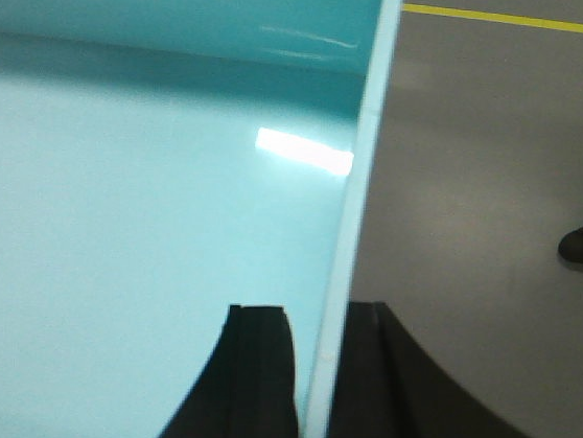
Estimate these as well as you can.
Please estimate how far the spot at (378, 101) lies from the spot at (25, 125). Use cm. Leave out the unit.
17.3
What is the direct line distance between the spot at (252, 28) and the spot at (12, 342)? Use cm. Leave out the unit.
16.2
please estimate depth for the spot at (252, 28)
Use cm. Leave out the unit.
21.9
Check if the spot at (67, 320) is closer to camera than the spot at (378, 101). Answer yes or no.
no
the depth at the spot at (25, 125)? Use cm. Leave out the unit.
22.6
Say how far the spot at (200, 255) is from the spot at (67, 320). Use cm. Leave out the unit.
5.9
